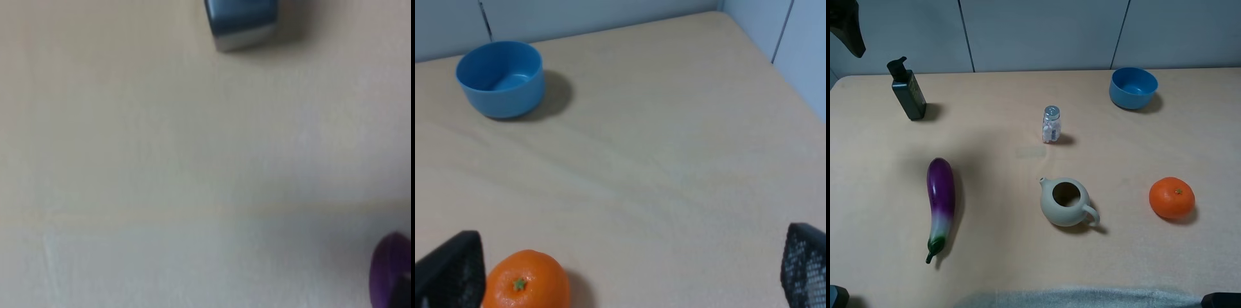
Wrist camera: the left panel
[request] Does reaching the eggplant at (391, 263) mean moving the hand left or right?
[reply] Right
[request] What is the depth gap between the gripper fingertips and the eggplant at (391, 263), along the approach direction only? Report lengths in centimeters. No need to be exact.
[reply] 14cm
